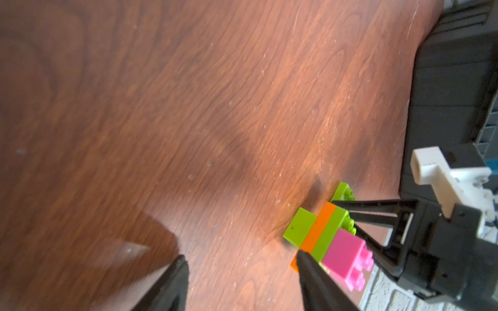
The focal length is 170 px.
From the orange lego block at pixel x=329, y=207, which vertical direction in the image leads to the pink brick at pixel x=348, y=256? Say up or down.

down

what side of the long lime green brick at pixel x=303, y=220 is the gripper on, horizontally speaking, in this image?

left

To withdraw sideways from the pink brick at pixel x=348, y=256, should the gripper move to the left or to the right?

left

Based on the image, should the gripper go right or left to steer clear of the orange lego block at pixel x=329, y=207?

left

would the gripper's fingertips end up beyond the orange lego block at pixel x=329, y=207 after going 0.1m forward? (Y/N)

Y

